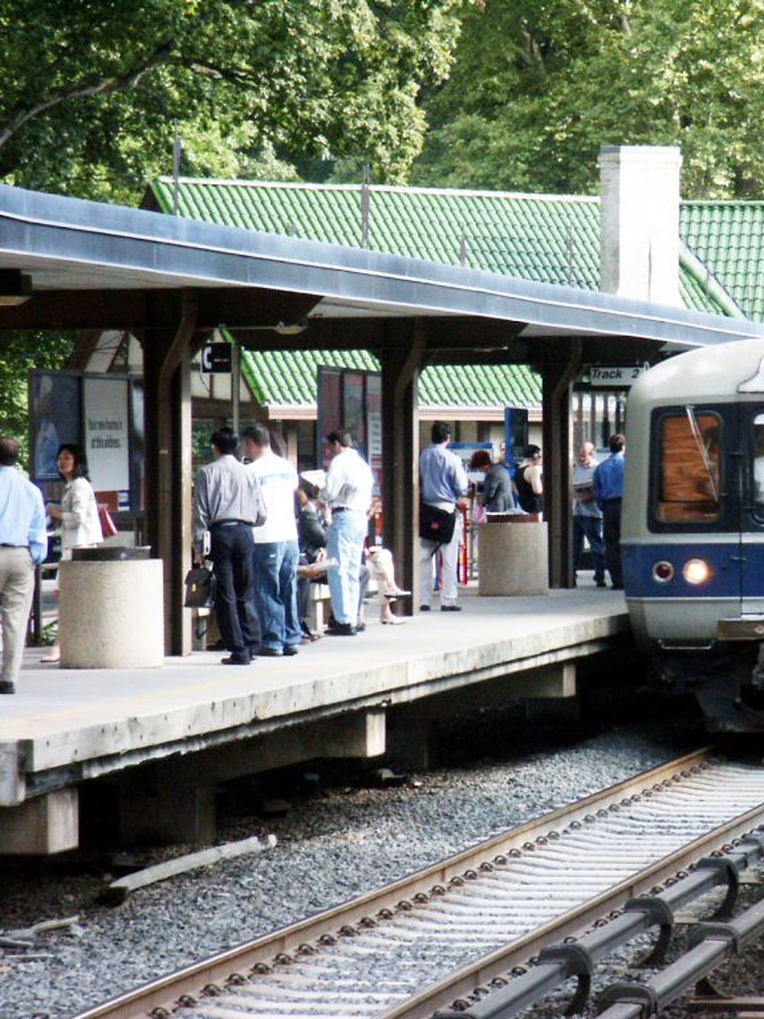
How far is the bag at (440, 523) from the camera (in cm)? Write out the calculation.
Edges: (437, 505), (437, 544)
Physical size ≈ 38.0 cm
Apparent size = 544 - 505 = 39 px
Focal length ≈ 5340 px
Depth = focal length * physical size / apparent size = 5340 * 38.0 / 39 = 5203.1 cm
